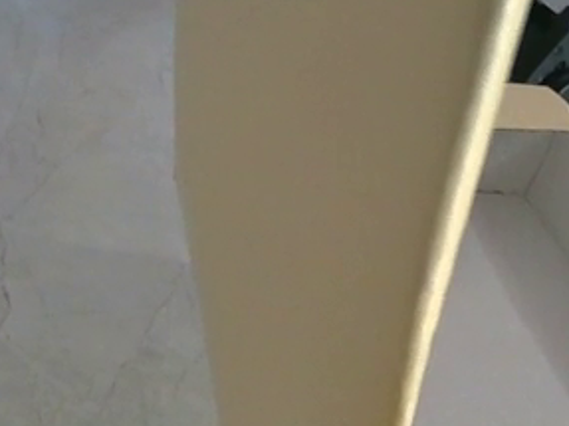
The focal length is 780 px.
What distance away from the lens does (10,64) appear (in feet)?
1.55

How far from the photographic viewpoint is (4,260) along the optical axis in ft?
1.14

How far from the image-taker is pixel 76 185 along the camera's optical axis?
40.9cm

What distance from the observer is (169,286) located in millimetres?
374

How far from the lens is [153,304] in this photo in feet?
1.19

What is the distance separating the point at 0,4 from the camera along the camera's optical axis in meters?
0.53

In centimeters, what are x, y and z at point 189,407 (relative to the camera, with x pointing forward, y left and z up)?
(32.2, 3.8, -8.0)

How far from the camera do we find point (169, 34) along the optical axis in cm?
59.7

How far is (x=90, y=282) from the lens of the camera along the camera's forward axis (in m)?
0.36

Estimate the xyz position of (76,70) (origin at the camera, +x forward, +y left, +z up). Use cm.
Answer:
(49.9, 12.9, 8.9)

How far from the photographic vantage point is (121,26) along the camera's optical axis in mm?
573
